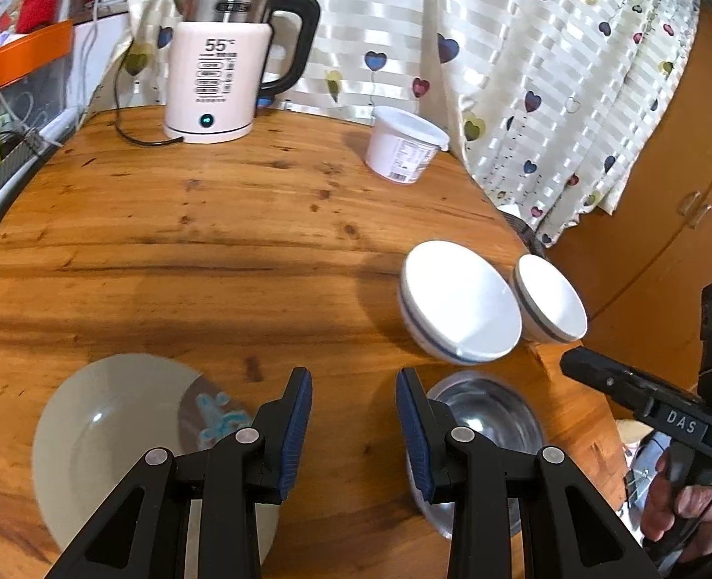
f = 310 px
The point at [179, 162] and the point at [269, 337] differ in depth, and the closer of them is the point at [269, 337].
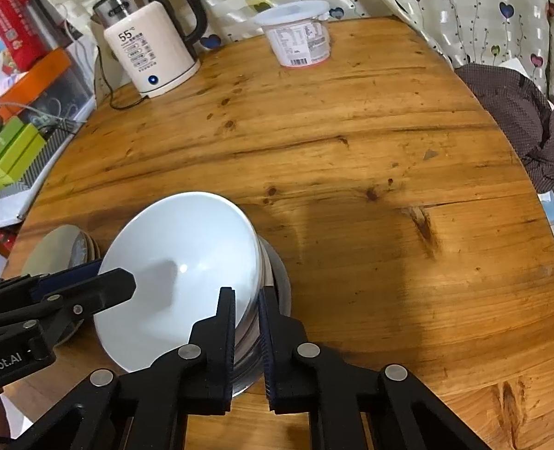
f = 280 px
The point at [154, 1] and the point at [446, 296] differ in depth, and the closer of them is the point at [446, 296].
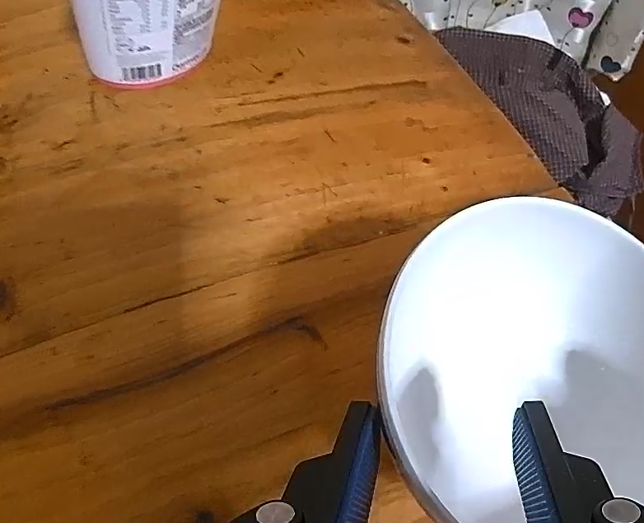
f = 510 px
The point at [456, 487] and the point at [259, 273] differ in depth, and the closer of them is the point at [456, 487].
